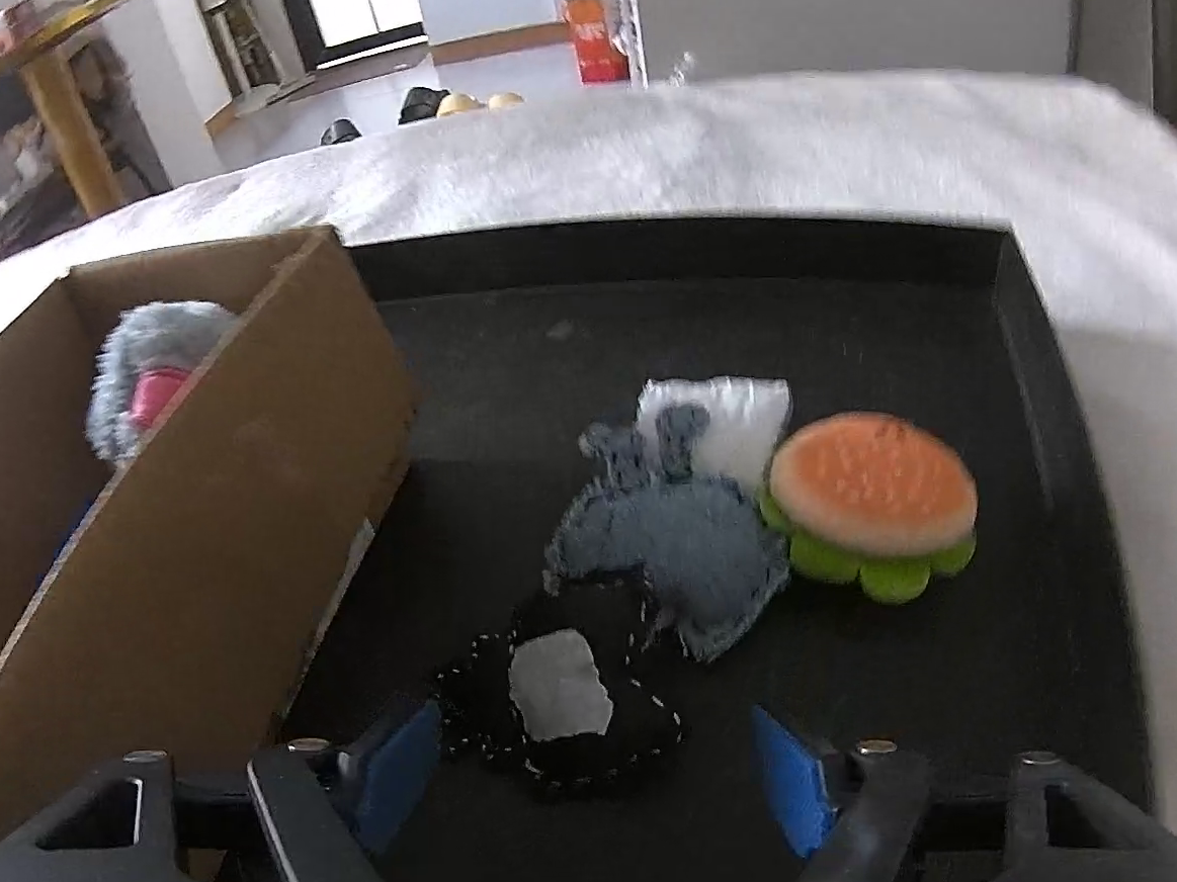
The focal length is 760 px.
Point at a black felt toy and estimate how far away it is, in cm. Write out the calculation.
Location: (563, 707)
Edges: (536, 596), (573, 792)
Size in pixels = √((573 − 536)² + (792 − 596)²) = 199 px
True size ≈ 5.0 cm
Depth = focal length × true size ÷ size in pixels = 760 × 5.0 ÷ 199 = 19.1 cm
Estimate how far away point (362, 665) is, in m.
0.212
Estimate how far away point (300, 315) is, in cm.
18.8
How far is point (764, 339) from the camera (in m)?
0.274
